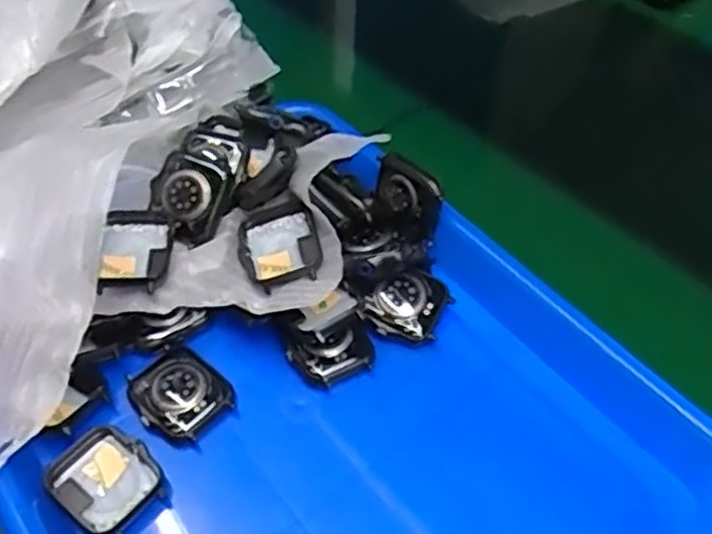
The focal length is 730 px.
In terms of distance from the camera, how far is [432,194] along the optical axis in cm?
37.1

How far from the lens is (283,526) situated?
307mm

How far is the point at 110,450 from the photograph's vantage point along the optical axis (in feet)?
1.067

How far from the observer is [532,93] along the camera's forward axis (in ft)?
2.922

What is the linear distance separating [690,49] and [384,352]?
0.680 meters

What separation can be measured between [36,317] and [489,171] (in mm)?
740

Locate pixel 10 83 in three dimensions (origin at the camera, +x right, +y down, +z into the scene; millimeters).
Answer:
(-146, -77, 309)

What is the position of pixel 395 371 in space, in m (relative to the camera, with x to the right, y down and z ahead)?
(0.019, 0.050, 0.351)

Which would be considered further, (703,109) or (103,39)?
(703,109)

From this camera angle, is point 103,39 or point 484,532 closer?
point 484,532

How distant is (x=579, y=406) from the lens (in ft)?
1.115

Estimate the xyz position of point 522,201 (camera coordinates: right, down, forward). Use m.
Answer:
(0.225, -0.089, 0.986)

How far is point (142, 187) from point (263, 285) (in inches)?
3.53

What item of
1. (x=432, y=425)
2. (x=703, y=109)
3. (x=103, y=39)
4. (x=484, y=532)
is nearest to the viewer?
(x=484, y=532)

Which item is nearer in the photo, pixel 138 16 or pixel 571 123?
pixel 138 16

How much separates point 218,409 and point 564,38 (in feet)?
2.247

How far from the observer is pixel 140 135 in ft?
1.257

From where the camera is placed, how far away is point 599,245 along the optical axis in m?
0.983

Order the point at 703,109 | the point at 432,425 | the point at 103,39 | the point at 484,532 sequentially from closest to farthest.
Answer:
the point at 484,532 → the point at 432,425 → the point at 103,39 → the point at 703,109

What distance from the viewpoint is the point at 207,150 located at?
37.9cm

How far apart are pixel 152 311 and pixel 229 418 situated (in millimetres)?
61

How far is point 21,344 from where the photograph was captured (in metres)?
0.318

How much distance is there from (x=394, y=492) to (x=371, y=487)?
0.40 inches
